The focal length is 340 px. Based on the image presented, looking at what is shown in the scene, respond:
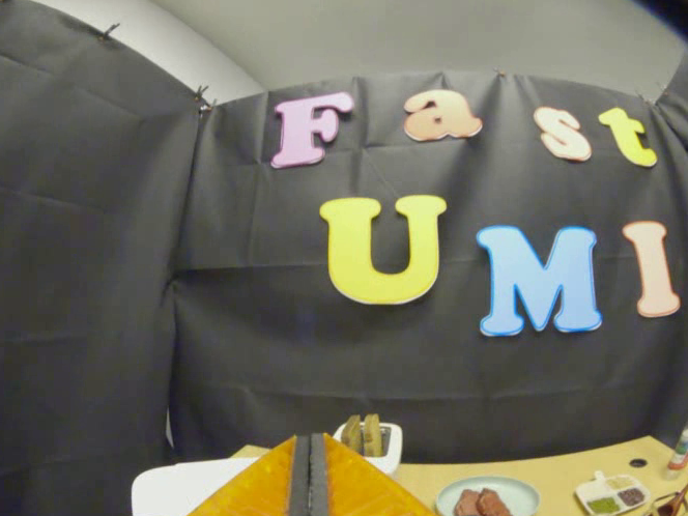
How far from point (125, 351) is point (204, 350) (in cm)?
27.1

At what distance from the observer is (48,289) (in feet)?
1.992

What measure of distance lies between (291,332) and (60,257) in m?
0.725

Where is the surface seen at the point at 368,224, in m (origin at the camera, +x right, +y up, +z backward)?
(0.072, 0.111, -0.953)

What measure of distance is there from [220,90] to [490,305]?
10.230 ft

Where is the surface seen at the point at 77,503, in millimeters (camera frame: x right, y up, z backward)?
(-758, -790, -444)

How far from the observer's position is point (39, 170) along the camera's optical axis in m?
0.580

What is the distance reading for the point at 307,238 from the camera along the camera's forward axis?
0.999m

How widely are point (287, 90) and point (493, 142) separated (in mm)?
868

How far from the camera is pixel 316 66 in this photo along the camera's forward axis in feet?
9.220

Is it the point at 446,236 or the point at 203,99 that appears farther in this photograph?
the point at 203,99

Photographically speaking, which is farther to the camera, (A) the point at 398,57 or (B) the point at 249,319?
(A) the point at 398,57

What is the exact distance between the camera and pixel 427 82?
3.407 ft

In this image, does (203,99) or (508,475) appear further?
(203,99)

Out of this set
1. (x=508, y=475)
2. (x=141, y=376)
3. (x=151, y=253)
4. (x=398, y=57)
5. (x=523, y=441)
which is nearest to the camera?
(x=508, y=475)

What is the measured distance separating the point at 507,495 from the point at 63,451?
1140mm

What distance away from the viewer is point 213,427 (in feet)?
3.032

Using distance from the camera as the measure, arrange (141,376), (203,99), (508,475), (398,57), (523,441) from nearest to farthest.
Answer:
(508,475), (523,441), (141,376), (203,99), (398,57)

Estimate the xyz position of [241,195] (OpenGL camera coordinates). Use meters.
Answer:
(-0.359, 0.263, -1.130)

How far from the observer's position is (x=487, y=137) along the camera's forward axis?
0.917 meters

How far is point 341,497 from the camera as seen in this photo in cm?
8.4

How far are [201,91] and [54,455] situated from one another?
1.776 meters

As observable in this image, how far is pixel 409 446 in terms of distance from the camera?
0.770m
